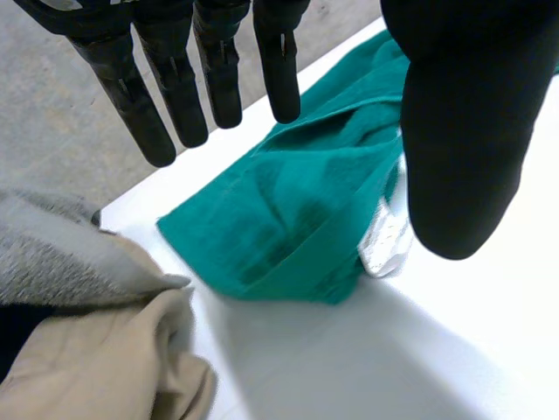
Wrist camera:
* **camera range to the point at (129, 302):** 21.1 centimeters.
* **the point at (75, 113) depth (from camera):** 56.2 centimeters.
* **the point at (18, 77) distance from lens:** 51.6 centimeters.
* **the point at (106, 206) distance from viewpoint:** 61.7 centimeters.
